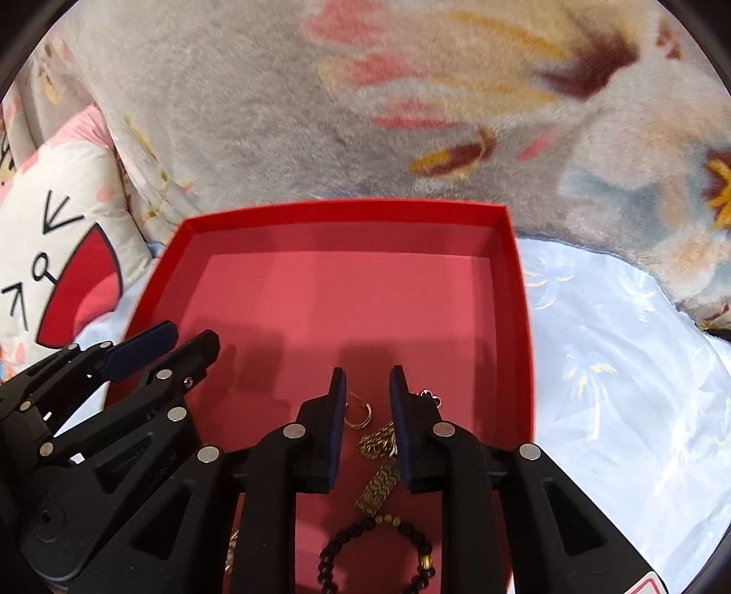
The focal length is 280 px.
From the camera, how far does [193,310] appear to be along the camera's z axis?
203 mm

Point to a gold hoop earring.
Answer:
[359,414]

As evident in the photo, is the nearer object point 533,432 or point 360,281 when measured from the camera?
point 533,432

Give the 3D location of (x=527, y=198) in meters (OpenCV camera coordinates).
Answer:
(0.098, -0.067, 0.144)

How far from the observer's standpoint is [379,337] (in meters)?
0.17

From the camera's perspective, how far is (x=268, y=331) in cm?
18.3

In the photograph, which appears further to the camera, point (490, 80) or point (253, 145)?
point (253, 145)

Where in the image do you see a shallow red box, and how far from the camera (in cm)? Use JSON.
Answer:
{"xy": [521, 293], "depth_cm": 11.7}

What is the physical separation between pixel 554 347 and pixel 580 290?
0.144 ft

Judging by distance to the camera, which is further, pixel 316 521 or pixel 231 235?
pixel 231 235

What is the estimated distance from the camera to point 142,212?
1.058 ft

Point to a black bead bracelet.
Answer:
[375, 558]

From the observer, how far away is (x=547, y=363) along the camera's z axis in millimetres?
138

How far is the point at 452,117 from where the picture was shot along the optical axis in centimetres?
11.7

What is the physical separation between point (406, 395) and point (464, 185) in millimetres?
128

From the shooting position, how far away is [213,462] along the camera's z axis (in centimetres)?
6.1

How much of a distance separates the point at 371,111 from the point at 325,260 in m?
0.11

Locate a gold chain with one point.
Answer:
(381, 486)

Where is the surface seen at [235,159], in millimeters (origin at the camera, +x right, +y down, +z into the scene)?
(-109, -122, 192)

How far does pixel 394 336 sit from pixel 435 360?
0.092ft

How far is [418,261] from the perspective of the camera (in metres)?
0.19

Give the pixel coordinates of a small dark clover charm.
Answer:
[430,398]
